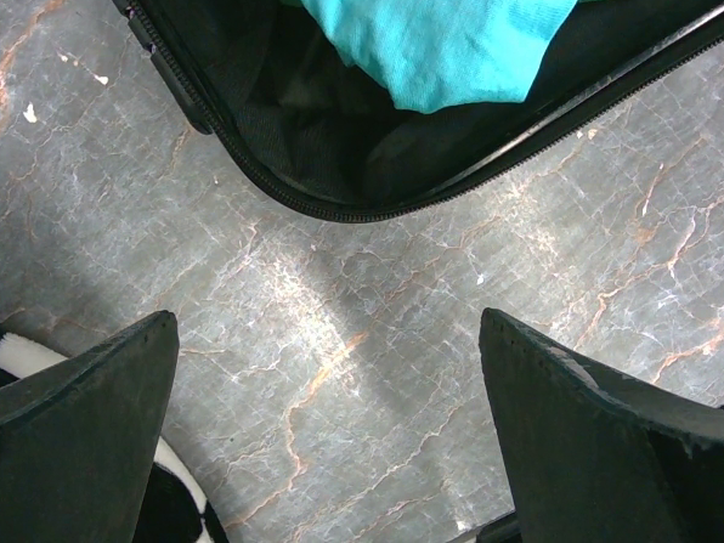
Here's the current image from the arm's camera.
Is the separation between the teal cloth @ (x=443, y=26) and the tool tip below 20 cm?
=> Yes.
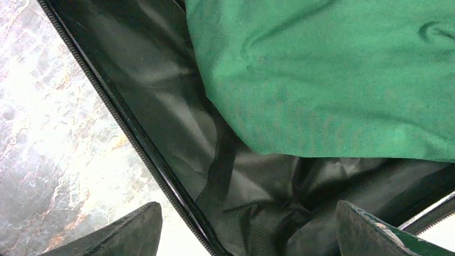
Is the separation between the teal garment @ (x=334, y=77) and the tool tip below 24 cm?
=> Yes.
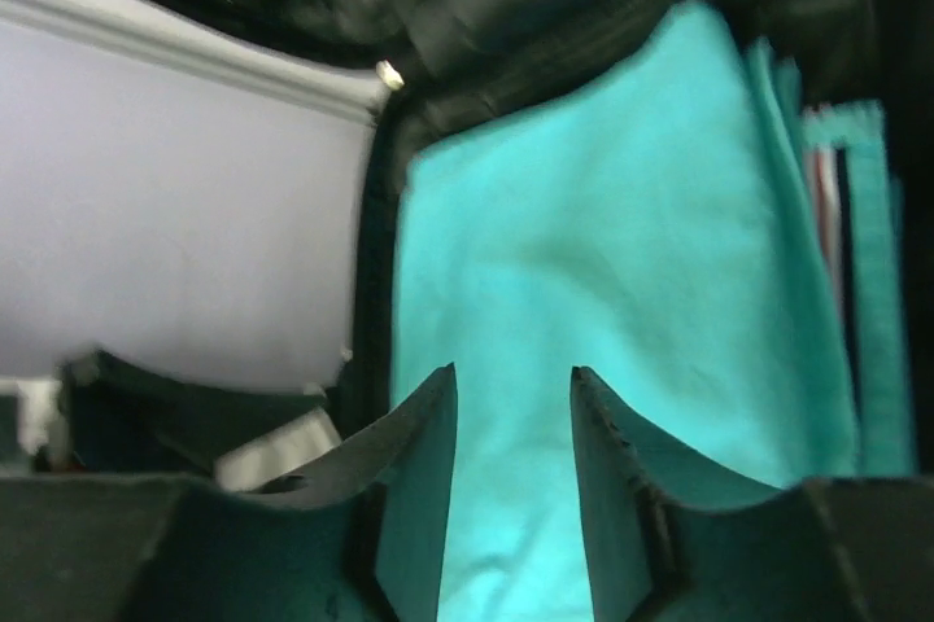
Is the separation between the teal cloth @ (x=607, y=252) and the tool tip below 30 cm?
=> Yes.
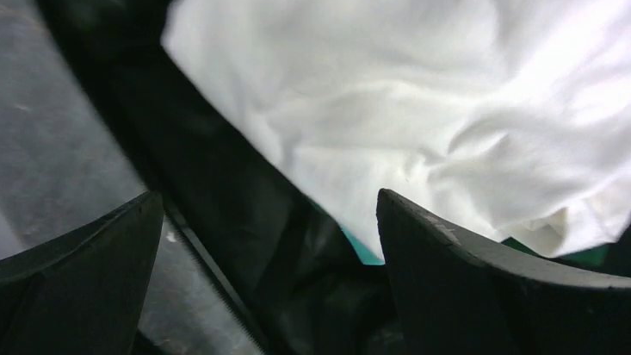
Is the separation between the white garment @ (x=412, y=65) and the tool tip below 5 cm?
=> No.
